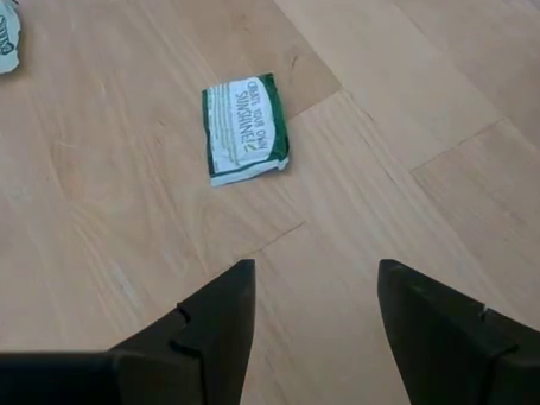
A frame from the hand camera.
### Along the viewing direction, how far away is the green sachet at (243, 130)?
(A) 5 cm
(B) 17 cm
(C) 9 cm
B

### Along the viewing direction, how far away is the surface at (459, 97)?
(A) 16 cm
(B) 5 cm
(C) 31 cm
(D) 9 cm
A

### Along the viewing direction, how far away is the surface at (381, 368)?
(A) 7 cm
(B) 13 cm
B

